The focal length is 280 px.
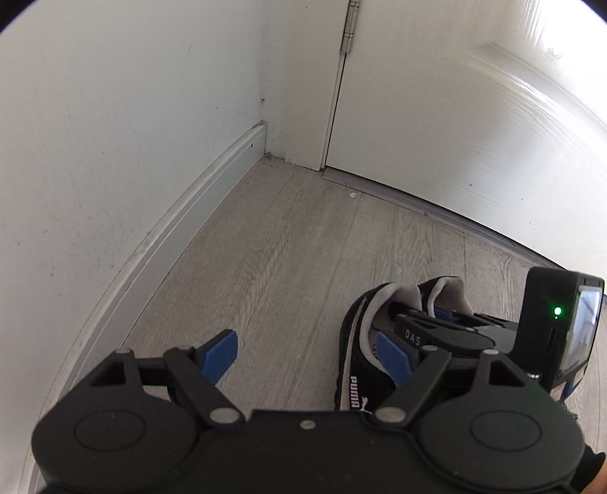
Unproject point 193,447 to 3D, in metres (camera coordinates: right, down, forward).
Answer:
(-0.024, 0.039, 0.048)

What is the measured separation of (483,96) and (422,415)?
0.853 metres

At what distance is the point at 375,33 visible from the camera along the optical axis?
558mm

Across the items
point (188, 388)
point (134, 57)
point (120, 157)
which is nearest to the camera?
point (188, 388)

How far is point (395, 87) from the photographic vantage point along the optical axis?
662 mm

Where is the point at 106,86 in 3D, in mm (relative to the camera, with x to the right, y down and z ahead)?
(-340, -300, 317)

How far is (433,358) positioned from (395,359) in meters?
0.030

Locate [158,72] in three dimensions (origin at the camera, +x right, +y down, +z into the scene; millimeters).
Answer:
(-292, -374, 403)

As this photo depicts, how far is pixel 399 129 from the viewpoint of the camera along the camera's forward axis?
750 mm

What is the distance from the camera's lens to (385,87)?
671 millimetres

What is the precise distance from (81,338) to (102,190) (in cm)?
30.3

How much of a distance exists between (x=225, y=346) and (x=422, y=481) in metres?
0.102

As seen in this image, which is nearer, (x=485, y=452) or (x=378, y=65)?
(x=485, y=452)

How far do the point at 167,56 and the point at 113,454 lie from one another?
2.048ft

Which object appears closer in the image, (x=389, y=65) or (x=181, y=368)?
(x=181, y=368)

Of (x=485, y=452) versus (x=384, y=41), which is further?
(x=384, y=41)

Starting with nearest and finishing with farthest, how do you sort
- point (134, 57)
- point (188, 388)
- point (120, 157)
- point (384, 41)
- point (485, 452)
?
point (485, 452)
point (188, 388)
point (134, 57)
point (120, 157)
point (384, 41)

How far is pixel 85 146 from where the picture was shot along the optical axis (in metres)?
0.336

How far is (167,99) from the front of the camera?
0.469m

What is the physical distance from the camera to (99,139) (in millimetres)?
360

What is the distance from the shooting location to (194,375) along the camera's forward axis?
3.00 inches

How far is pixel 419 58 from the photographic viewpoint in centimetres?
57.0
